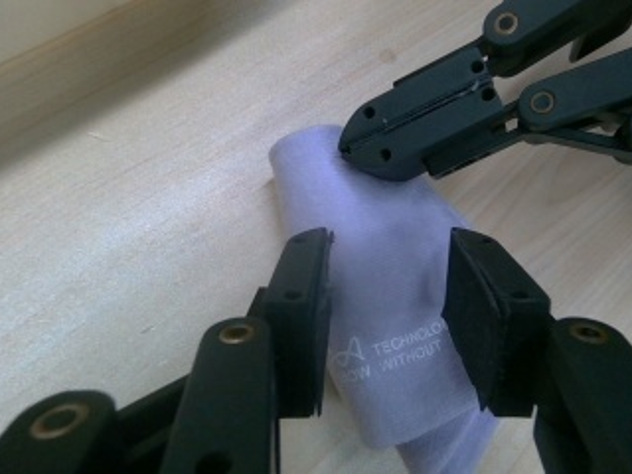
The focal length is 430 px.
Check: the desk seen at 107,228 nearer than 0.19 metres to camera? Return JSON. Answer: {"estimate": true}
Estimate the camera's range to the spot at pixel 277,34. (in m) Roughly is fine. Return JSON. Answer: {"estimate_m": 0.15}
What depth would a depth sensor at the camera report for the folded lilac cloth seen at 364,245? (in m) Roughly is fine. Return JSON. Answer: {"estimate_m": 0.10}
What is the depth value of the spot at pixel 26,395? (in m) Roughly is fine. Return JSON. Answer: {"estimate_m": 0.12}
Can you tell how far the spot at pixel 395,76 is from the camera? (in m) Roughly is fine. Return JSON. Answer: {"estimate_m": 0.16}
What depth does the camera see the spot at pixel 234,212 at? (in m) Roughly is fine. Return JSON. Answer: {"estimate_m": 0.14}
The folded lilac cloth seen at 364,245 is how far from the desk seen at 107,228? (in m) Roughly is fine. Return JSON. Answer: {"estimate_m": 0.08}
